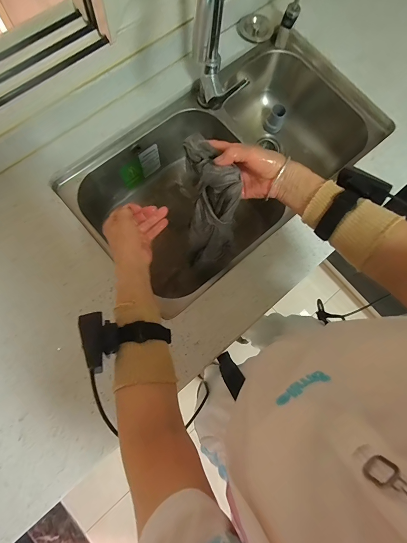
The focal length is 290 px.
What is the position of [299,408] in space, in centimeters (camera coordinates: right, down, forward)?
(7.6, 10.9, 23.1)

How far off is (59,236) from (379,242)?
0.535 m

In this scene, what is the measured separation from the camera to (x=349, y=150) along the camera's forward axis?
0.852 m

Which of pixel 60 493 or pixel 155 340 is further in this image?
pixel 60 493

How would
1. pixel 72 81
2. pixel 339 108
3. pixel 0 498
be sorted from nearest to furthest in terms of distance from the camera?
pixel 0 498 → pixel 72 81 → pixel 339 108

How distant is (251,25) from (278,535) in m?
0.972

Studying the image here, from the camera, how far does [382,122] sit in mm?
757

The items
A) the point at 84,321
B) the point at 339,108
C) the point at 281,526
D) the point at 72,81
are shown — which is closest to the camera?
the point at 281,526

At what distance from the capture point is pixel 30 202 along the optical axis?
0.607 m

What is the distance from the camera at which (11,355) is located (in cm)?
54.1

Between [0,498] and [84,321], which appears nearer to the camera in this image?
[84,321]

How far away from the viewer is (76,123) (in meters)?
0.654

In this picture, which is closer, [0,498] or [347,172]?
[347,172]

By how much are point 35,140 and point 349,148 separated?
0.799m

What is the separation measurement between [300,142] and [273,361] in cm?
79.4

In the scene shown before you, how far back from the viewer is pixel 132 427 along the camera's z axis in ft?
1.036

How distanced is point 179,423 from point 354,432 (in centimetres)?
19.9

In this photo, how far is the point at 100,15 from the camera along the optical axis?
56.3 centimetres

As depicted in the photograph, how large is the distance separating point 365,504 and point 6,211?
704 mm

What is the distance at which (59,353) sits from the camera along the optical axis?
53.3 cm

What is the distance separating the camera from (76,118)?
0.652 m

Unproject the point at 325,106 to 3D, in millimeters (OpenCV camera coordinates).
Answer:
(336, -454, 835)

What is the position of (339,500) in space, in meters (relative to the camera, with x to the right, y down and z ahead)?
(0.081, 0.137, 0.172)
